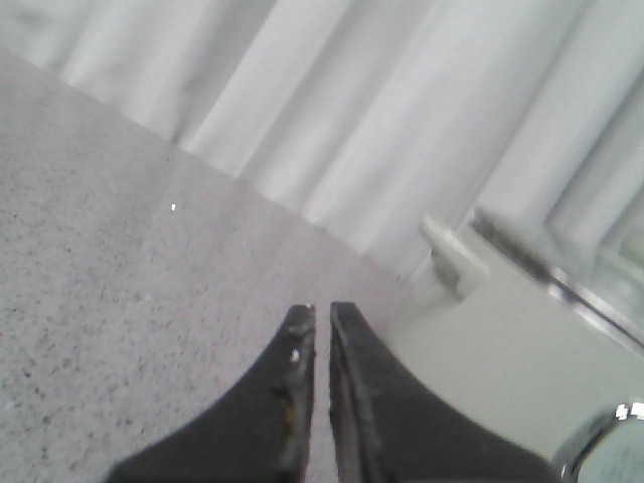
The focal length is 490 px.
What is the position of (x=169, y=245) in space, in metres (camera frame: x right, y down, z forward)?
(-0.121, 0.019, 0.392)

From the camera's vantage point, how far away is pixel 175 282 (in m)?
0.348

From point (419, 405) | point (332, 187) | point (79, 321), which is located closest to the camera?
point (419, 405)

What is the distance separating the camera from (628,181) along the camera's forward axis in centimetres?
69.2

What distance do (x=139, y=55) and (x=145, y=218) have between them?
12.05 inches

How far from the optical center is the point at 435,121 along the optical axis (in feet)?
2.109

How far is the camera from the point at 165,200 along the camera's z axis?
0.470 metres

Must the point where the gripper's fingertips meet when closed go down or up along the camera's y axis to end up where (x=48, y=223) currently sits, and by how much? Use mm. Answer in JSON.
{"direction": "up", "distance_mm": 32}

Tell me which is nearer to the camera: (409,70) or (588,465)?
(588,465)

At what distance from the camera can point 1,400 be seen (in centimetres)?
19.5

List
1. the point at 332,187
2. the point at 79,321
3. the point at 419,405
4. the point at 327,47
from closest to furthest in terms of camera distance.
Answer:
1. the point at 419,405
2. the point at 79,321
3. the point at 327,47
4. the point at 332,187

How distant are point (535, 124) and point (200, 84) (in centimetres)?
44.7

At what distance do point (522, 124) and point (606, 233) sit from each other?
20.1cm

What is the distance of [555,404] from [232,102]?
50.5 centimetres

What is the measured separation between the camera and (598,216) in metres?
0.707

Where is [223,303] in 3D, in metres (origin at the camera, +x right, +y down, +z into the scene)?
(-0.072, 0.059, 0.361)

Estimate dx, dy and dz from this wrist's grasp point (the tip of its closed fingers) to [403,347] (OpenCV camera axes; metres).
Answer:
(0.058, 0.057, 0.240)

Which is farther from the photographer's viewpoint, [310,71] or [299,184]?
[299,184]

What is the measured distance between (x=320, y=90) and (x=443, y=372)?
426 mm

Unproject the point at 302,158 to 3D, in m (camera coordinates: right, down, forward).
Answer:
(-0.028, -0.085, 0.669)

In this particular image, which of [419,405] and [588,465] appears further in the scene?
[588,465]

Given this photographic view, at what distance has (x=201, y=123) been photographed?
65.2 centimetres

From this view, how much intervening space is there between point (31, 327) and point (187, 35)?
0.460 metres

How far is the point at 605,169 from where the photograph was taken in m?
0.703

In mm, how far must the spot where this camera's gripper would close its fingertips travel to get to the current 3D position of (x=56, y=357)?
169

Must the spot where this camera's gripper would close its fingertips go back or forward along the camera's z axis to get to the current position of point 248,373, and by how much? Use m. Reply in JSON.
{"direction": "back", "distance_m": 0.037}

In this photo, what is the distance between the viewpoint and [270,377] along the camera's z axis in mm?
78
